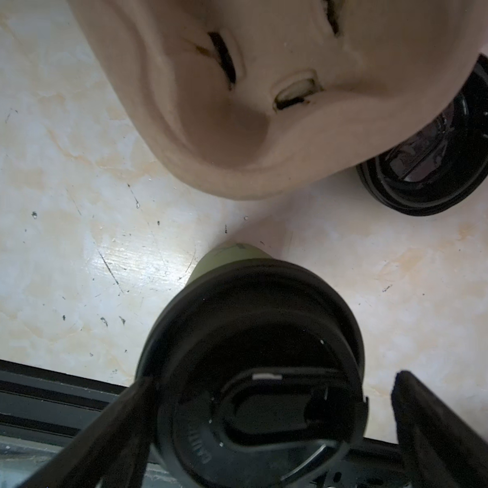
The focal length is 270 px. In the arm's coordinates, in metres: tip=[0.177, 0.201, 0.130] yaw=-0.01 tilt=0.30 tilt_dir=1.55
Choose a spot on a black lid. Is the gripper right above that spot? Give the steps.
Black lid: pixel (424, 175)
Going straight down, the gripper lands at: (270, 388)
Offset right in the image ≈ 0.109 m
Offset up in the image ≈ 0.070 m
Image right, in the arm's axes = (cos(yaw), sin(yaw)) = (cos(-0.01), sin(-0.01)) = (1.000, -0.010)
Image up, in the arm's axes = (-sin(yaw), cos(yaw)) = (0.010, 1.000)
Move = offset right * image right + offset up * image up = 0.109 * (1.000, -0.010) + 0.070 * (0.010, 1.000) = (0.110, 0.069) m
New position = tip + move = (0.177, 0.201) + (0.110, 0.069) = (0.287, 0.270) m
Length of the move = sqrt(0.110^2 + 0.069^2) = 0.130 m
Lined up (within 0.02 m)? 0.130 >= 0.02, so no
